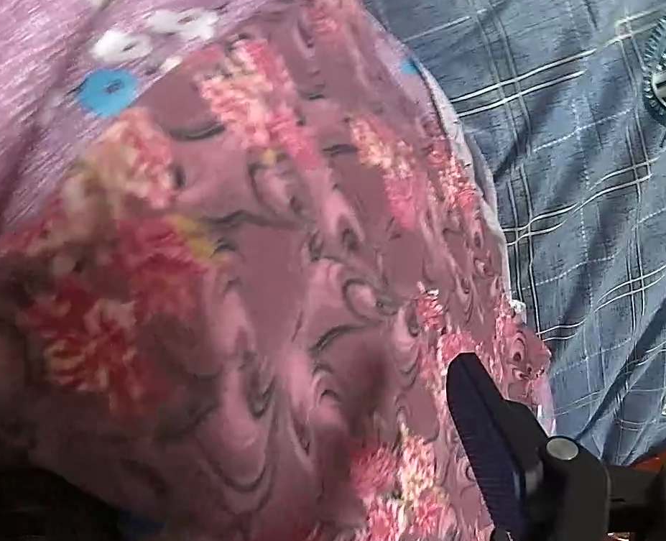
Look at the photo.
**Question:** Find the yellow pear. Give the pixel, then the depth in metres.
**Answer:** No yellow pear in view

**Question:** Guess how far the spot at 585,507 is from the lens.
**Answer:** 0.057 meters

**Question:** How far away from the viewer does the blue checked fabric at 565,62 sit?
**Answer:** 0.319 meters

